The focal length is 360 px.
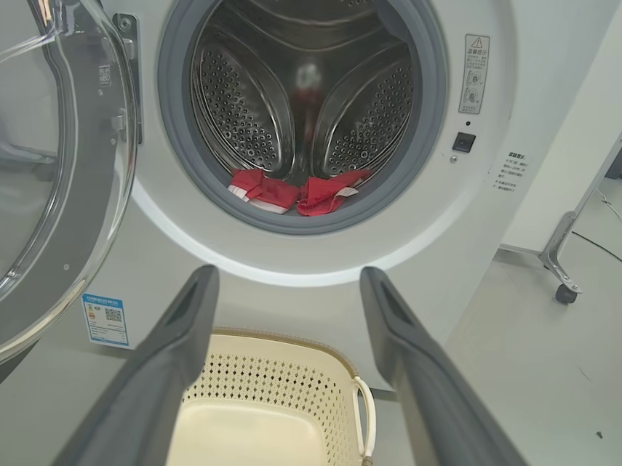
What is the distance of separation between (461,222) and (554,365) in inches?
25.60

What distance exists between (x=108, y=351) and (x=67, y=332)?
3.03 inches

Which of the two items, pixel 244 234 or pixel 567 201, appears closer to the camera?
pixel 244 234

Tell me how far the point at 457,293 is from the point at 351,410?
228 mm

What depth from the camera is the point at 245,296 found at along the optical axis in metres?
0.545

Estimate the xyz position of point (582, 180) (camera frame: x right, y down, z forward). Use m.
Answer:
(0.825, -0.159, 1.099)

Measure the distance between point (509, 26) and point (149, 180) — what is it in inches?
17.66

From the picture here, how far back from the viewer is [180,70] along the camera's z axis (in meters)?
0.408

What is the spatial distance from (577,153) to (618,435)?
753 mm

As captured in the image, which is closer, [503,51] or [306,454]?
[503,51]

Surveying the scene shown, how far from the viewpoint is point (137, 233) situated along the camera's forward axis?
0.489 m

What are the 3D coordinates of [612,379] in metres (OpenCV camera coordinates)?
(0.722, 0.352, 0.844)

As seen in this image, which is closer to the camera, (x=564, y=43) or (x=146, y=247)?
(x=564, y=43)

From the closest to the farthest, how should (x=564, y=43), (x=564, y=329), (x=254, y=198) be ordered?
(x=564, y=43), (x=254, y=198), (x=564, y=329)

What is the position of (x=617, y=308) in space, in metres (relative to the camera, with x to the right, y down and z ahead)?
(0.973, 0.241, 1.134)

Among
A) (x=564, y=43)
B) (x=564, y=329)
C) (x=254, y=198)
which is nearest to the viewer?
(x=564, y=43)

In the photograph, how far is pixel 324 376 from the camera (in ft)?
1.815

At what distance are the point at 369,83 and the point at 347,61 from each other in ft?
0.215

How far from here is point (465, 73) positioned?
0.397 meters

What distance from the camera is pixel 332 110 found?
0.751 metres

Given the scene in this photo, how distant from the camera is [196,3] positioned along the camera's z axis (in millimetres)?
375

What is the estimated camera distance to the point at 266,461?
501 mm

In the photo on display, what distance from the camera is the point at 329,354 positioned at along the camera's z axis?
54.0 centimetres
